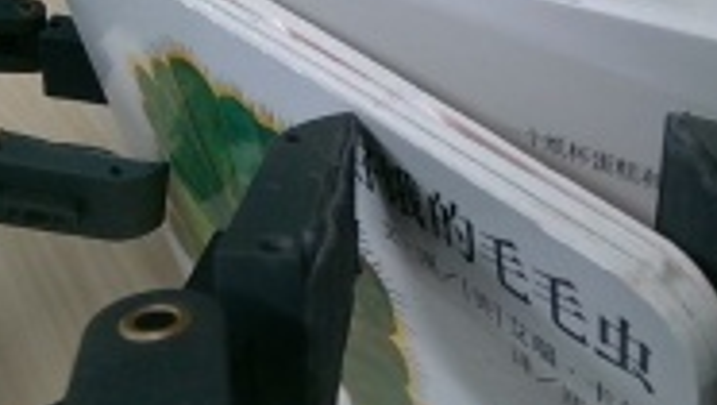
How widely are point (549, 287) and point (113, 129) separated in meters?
0.284

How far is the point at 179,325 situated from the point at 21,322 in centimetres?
26.9

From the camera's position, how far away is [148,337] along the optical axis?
69 mm

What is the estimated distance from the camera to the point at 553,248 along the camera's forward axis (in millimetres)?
80

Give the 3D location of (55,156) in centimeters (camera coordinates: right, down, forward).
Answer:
(-6.9, -1.1, 20.0)

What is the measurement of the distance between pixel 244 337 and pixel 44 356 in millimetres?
249

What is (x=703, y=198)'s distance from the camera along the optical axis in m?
0.082

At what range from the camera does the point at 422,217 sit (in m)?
0.099

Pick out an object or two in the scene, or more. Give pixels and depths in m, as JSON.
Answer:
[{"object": "book", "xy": [506, 298], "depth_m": 0.091}]

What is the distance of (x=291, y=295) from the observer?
0.241ft

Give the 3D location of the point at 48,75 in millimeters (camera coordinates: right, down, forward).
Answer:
(-86, -36, 239)

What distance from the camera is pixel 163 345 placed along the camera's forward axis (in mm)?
68

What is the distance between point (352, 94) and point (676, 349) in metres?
0.049

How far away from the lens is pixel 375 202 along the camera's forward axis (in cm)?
11.2

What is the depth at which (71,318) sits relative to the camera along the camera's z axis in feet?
0.998
